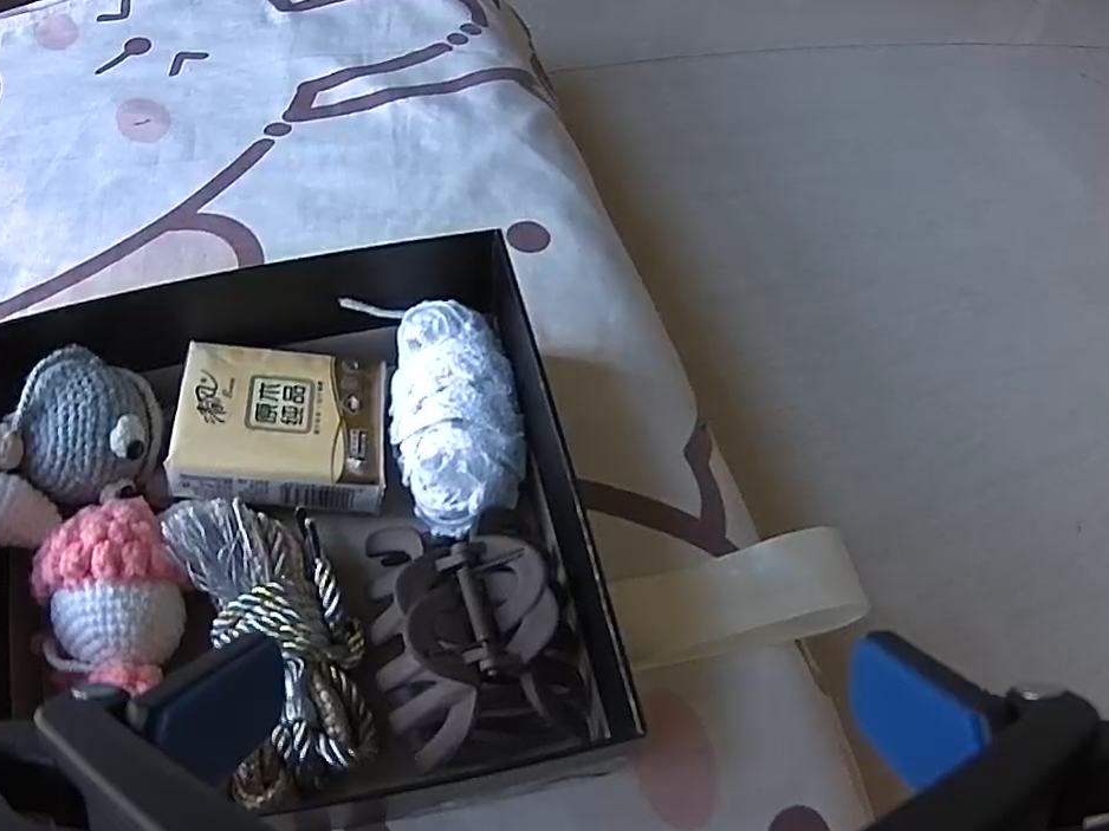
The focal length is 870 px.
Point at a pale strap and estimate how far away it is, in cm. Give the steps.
Location: (745, 584)
Edge pixels: (727, 554), (752, 646)
Size in the image = √((752 − 727)² + (646 − 554)²) = 95 px
True size ≈ 3.4 cm
Depth = focal length × true size / size in the image = 870 × 3.4 / 95 = 31.1 cm
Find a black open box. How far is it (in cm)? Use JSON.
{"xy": [534, 359], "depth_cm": 27.2}
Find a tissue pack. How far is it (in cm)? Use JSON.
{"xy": [278, 423], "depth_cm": 29.1}
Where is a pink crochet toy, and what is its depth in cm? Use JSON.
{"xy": [115, 584], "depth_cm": 23.6}
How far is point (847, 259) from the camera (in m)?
0.645
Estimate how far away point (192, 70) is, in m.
0.445
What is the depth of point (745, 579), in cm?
30.2
